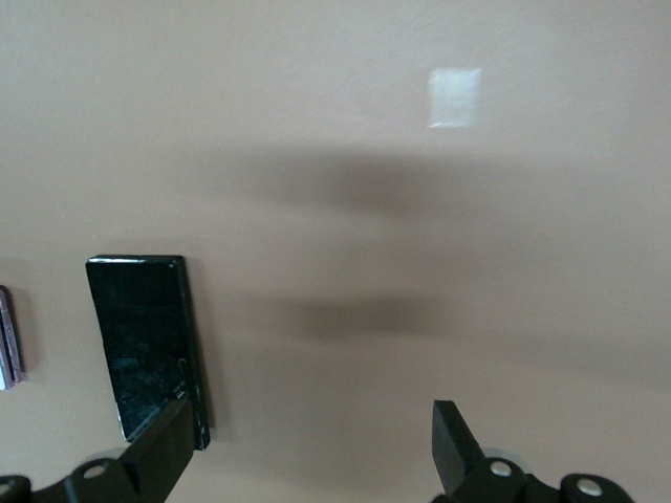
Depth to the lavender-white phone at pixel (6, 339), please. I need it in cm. About 31.7 centimeters.
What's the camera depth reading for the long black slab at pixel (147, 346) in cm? The depth is 30.0 centimeters.
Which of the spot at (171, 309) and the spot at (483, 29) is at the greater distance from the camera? The spot at (171, 309) lies farther out.
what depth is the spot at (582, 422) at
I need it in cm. I'd estimate 28.0 centimeters.
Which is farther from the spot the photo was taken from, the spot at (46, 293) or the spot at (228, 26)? The spot at (46, 293) lies farther out.
